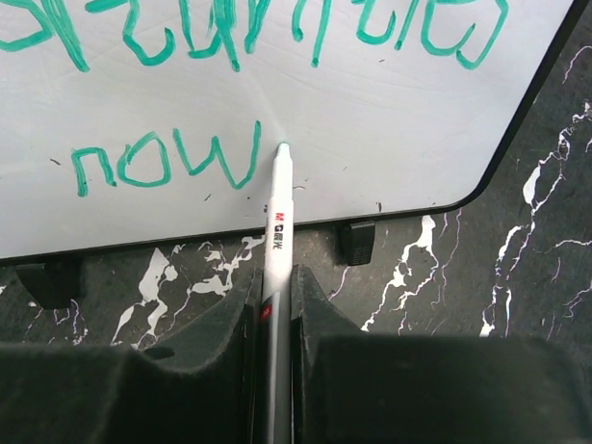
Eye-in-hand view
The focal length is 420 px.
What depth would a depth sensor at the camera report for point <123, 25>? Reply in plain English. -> Point <123, 25> has a depth from the camera of 0.127 m.
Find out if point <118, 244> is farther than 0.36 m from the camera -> No.
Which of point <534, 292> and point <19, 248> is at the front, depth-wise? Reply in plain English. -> Out of point <534, 292> and point <19, 248>, closest to the camera is point <19, 248>.
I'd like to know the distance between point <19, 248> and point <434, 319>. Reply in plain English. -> The actual distance between point <19, 248> and point <434, 319> is close to 0.224 m.
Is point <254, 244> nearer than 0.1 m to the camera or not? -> No.
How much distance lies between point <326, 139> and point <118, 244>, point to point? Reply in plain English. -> The vector from point <326, 139> to point <118, 244> has a length of 0.114 m.
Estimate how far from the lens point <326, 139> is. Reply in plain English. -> The camera sees point <326, 139> at a depth of 0.174 m.
